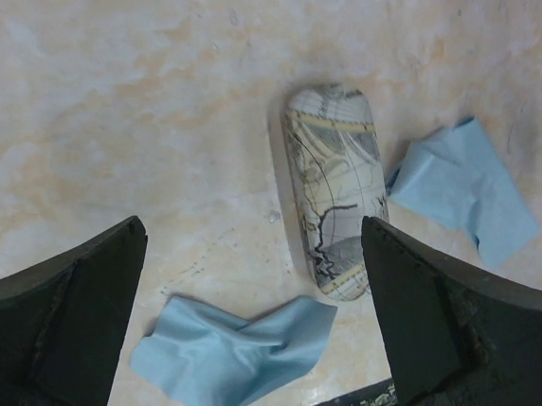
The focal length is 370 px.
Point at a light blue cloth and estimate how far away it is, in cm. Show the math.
Pixel: (209, 358)
Edge pixels: (134, 351), (322, 351)
Size in pixels = 322 − 134 = 188 px
Physical size ≈ 13.4 cm
Depth = focal length × physical size ÷ size in pixels = 370 × 13.4 ÷ 188 = 26.4 cm
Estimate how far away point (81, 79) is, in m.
0.236
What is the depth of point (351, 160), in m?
0.250
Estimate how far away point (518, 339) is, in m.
0.061
